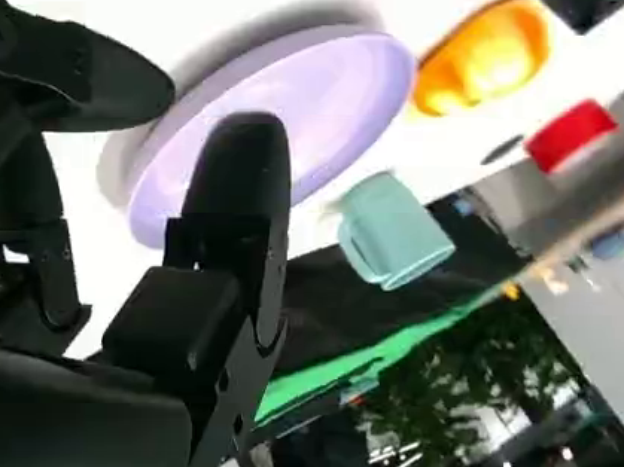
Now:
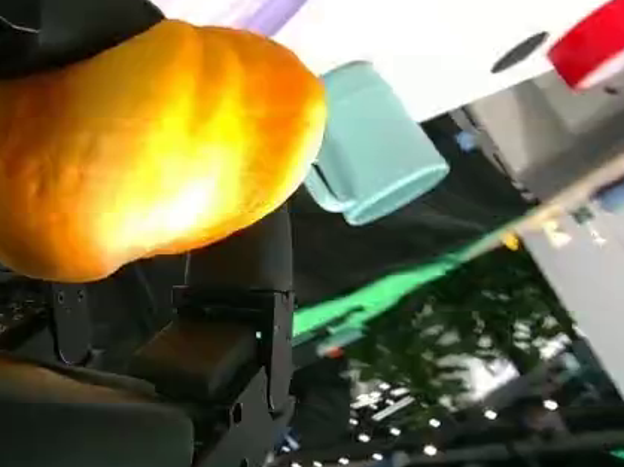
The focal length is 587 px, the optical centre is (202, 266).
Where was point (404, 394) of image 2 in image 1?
[416, 449]
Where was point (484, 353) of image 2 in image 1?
[495, 402]
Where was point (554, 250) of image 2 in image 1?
[553, 298]
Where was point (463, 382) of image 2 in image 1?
[477, 433]
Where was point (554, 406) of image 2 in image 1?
[571, 455]
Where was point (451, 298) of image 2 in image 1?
[460, 347]
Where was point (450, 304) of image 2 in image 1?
[459, 353]
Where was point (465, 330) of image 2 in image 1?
[475, 379]
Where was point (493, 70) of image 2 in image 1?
[483, 163]
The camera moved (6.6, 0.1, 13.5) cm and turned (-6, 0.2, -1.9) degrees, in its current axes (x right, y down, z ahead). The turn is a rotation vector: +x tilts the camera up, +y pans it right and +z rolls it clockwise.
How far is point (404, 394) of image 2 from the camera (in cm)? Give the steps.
Same point in image 1: (416, 449)
Lens distortion: small
Corrected for the turn = (416, 449) rotated by (6, -0.2, 1.9) degrees = (403, 390)
Disparity in y = 390 − 394 = -4 px, too small to triangulate
Estimated depth ≈ 366.1 cm
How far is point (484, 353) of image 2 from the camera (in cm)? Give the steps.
Same point in image 1: (495, 402)
Lens distortion: small
Corrected for the turn = (495, 402) rotated by (6, -0.2, 1.9) degrees = (483, 348)
Disparity in y = 348 − 353 = -5 px, too small to triangulate
Estimated depth ≈ 338.5 cm
